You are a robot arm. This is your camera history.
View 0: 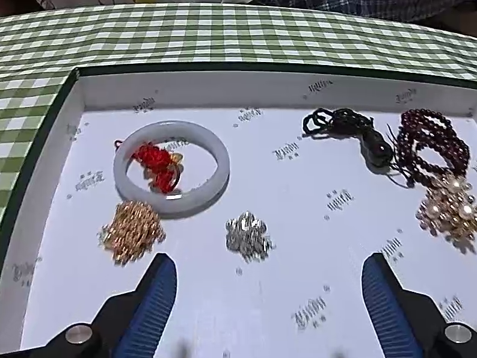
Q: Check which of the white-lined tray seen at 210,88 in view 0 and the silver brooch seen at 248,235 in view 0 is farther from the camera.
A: the white-lined tray
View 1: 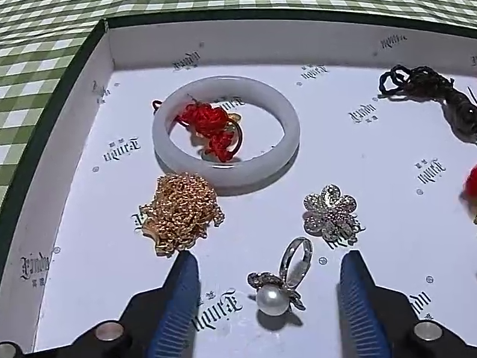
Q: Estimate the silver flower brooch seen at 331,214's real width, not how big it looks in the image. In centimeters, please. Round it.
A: 2cm
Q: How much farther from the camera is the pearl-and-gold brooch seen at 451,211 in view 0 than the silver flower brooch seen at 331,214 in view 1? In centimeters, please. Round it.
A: 6cm
